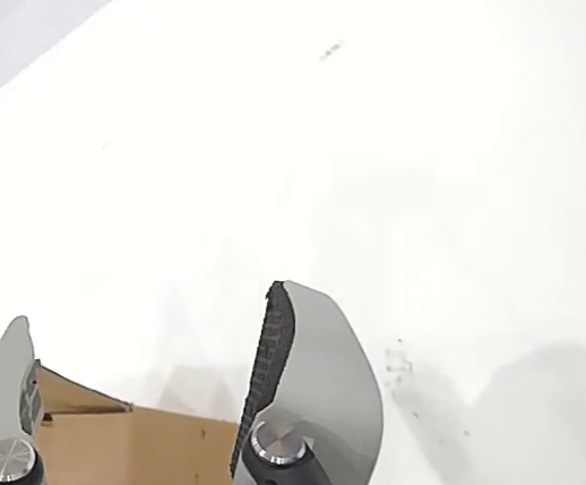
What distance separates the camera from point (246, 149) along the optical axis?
0.314 metres

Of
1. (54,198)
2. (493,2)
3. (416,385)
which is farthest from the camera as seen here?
(54,198)

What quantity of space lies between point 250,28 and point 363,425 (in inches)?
11.81

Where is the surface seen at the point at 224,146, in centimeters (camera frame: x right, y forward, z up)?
(-4.3, 32.5, 5.5)

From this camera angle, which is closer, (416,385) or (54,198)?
(416,385)

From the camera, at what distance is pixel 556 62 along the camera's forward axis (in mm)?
238

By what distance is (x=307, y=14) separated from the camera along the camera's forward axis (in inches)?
12.59

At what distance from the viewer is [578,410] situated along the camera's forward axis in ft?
0.639

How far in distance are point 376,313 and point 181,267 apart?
0.124 meters

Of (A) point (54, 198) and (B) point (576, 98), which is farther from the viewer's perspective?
(A) point (54, 198)

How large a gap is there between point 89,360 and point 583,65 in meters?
0.296

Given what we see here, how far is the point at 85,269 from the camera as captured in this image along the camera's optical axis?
366 millimetres

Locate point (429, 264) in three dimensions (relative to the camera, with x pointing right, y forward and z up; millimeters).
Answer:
(52, 238, -10)

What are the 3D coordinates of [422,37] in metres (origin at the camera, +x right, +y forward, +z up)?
(0.055, 0.275, 0.091)

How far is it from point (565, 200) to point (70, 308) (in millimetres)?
297

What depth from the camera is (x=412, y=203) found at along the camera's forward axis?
0.252 m

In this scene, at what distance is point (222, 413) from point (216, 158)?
0.483 ft

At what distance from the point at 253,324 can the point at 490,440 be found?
11.9cm

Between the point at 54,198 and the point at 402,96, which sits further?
the point at 54,198

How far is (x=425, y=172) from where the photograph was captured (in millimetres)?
252

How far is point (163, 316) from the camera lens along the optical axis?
31.1 cm

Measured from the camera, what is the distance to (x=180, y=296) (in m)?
0.308

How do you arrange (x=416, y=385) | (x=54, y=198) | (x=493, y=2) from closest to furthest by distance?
(x=416, y=385) < (x=493, y=2) < (x=54, y=198)
